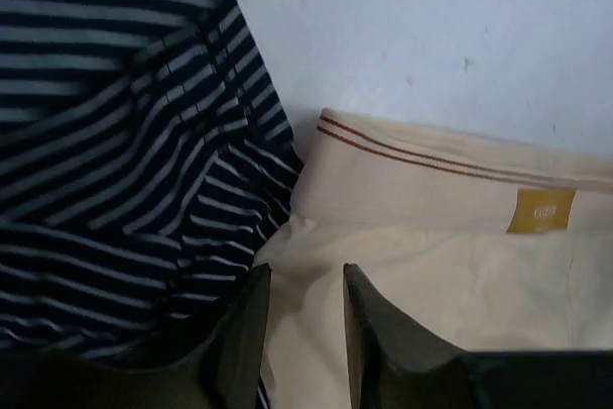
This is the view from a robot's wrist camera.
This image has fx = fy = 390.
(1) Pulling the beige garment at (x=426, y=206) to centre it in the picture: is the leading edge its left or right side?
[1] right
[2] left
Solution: 2
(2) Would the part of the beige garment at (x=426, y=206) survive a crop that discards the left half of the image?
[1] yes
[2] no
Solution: 1
